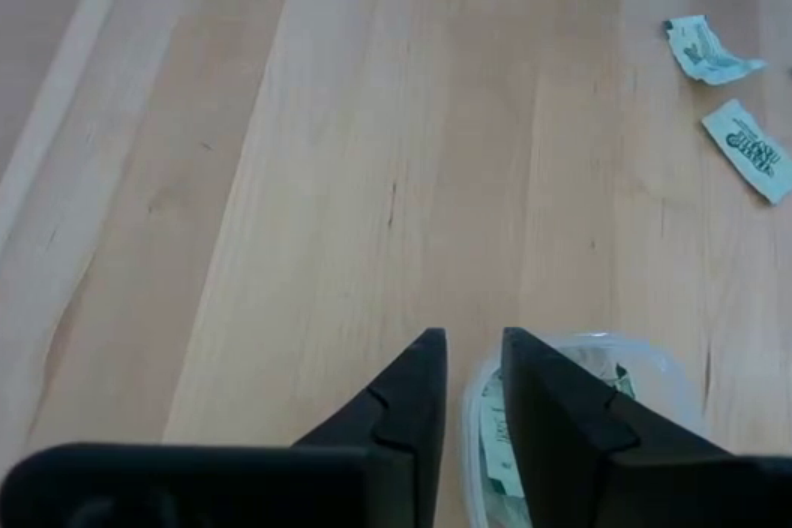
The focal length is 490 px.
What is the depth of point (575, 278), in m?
0.233
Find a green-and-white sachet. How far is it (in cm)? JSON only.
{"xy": [764, 164], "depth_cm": 27.1}
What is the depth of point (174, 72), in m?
0.230
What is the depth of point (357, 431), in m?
0.062
